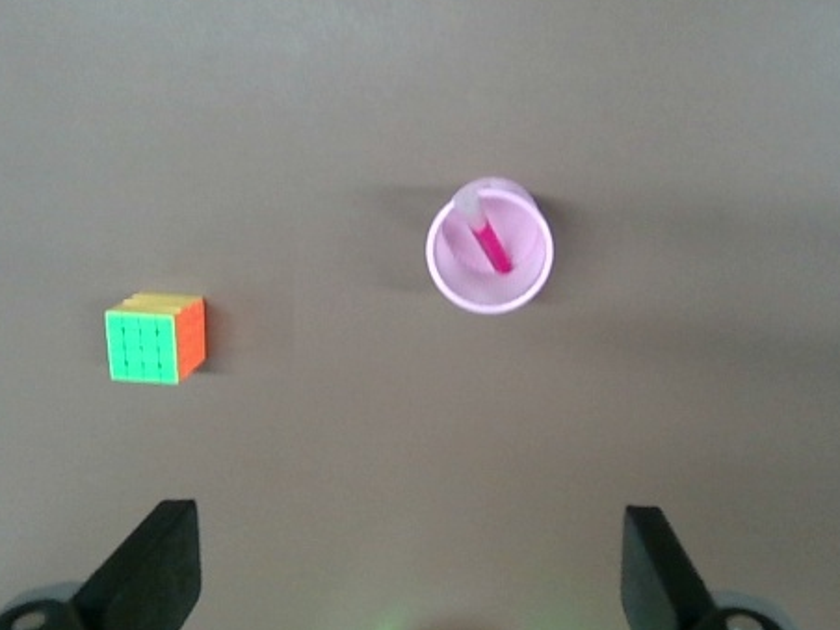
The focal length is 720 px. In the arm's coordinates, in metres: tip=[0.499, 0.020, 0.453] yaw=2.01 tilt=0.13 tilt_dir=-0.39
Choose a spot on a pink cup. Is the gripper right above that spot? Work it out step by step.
Pink cup: pixel (465, 277)
Where the gripper would land: (495, 260)
Gap right in the picture ≈ -0.023 m
Gap up in the picture ≈ -0.012 m
Picture right, in the arm's axes = (cos(yaw), sin(yaw)) = (cos(2.01), sin(2.01)) = (-0.425, 0.905)
Picture up, in the arm's axes = (-sin(yaw), cos(yaw)) = (-0.905, -0.425)
Move = gap right × picture right + gap up × picture up = -0.023 × (-0.425, 0.905) + (-0.012) × (-0.905, -0.425) = (0.021, -0.016) m
Goal = tip + move = (0.499, 0.020) + (0.021, -0.016) = (0.520, 0.004) m
Length of the move = √(0.021² + (-0.016)²) = 0.026 m
Lined up (within 0.02 m)? 0.026 ≥ 0.02, so no
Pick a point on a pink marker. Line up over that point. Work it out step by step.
Pink marker: pixel (465, 199)
Where the gripper would land: (495, 260)
Gap right in the picture ≈ -0.016 m
Gap up in the picture ≈ 0.055 m
Picture right, in the arm's axes = (cos(yaw), sin(yaw)) = (cos(2.01), sin(2.01)) = (-0.425, 0.905)
Picture up, in the arm's axes = (-sin(yaw), cos(yaw)) = (-0.905, -0.425)
Move = gap right × picture right + gap up × picture up = -0.016 × (-0.425, 0.905) + 0.055 × (-0.905, -0.425) = (-0.043, -0.038) m
Goal = tip + move = (0.499, 0.020) + (-0.043, -0.038) = (0.456, -0.018) m
Length of the move = √((-0.043)² + (-0.038)²) = 0.057 m
Lined up before the move (within 0.02 m)? 0.057 ≥ 0.02, so no
